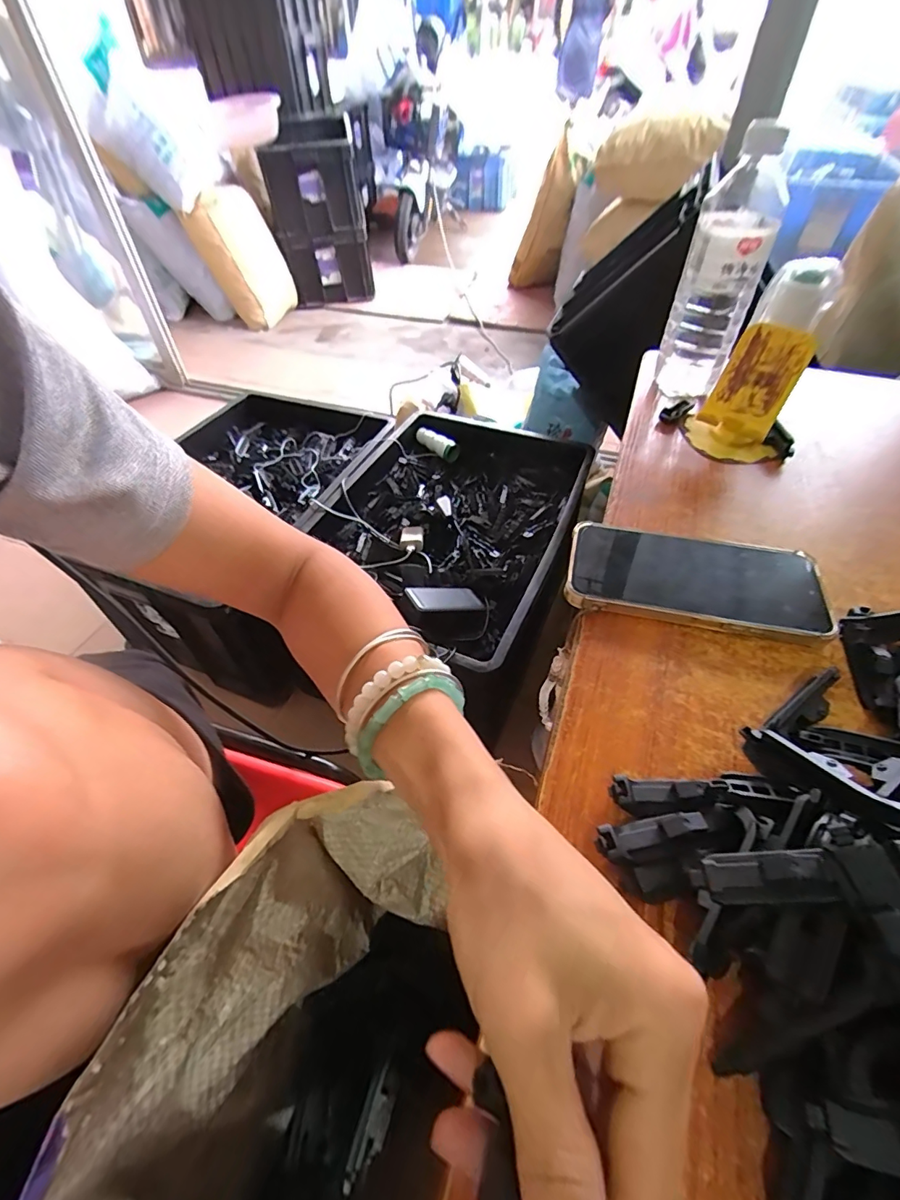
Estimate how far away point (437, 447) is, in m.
1.048
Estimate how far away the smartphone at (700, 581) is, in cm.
34.7
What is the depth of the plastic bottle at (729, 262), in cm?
47.5
